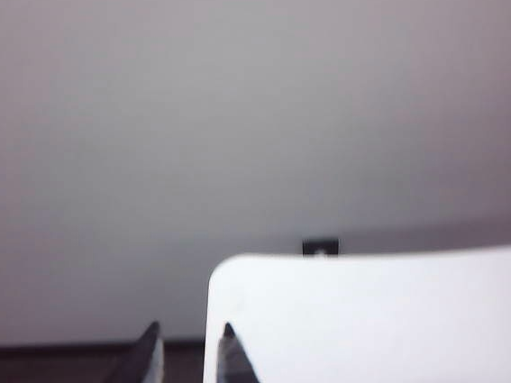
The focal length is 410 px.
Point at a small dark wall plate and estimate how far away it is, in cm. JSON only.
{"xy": [321, 246], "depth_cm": 99.9}
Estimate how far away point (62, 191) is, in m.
0.92
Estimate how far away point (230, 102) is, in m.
0.80
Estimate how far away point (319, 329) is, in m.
0.46
